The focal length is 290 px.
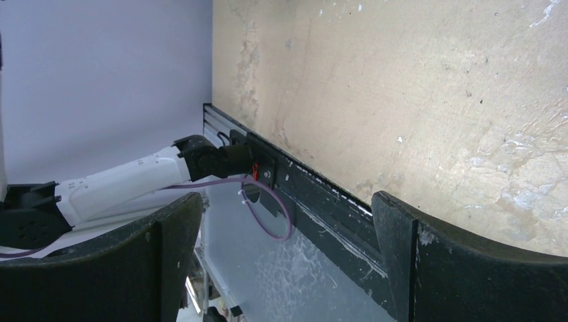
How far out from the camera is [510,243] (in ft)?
0.816

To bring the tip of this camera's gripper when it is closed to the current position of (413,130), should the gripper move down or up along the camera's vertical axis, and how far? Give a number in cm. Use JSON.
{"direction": "up", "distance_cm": 5.3}

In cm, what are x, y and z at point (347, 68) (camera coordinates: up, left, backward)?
(12.4, -7.5, -37.3)

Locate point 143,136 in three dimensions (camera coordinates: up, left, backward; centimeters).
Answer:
(7.4, 38.0, -75.1)

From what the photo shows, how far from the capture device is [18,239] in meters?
0.396

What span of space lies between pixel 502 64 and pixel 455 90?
41mm

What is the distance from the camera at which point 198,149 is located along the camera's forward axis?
512mm

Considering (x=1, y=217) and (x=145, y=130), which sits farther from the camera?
(x=145, y=130)

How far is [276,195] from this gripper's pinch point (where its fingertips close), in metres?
0.399

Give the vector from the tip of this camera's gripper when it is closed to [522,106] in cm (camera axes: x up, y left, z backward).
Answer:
(6.3, -18.8, -7.8)

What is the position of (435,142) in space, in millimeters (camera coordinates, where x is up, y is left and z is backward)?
(23, -148, -292)

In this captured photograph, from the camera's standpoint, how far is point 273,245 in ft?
1.943

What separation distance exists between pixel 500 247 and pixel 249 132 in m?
0.571

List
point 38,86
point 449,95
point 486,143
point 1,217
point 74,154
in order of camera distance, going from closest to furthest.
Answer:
point 486,143, point 449,95, point 1,217, point 38,86, point 74,154

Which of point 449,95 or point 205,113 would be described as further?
point 205,113

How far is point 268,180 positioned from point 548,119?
0.426m

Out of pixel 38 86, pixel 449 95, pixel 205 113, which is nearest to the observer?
pixel 449 95

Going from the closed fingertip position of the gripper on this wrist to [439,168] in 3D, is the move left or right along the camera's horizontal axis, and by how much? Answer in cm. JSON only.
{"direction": "right", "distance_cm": 15.3}

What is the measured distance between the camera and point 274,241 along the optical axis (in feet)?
1.937

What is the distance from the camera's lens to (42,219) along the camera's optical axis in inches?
15.85

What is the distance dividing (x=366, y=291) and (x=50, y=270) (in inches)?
15.70

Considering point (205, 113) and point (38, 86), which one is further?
point (205, 113)

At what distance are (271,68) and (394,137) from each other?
0.916 ft

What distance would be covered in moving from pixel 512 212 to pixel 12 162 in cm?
88.3

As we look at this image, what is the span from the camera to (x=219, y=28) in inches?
26.79

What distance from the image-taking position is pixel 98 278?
0.225 ft

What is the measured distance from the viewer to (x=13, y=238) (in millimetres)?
394
